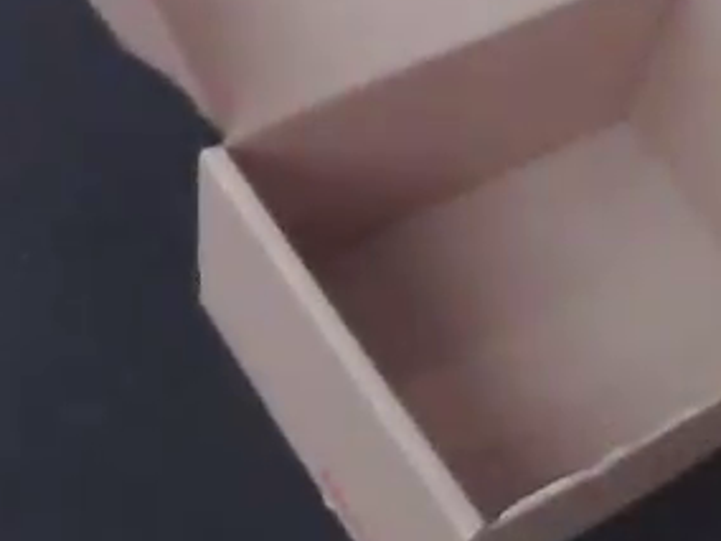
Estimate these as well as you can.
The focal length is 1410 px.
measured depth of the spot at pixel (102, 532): 15.6 inches
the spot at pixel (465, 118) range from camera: 16.7 inches
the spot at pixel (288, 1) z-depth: 14.9 inches
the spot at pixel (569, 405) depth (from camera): 17.0 inches
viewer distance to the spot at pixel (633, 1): 16.4 inches
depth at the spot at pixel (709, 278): 18.2 inches
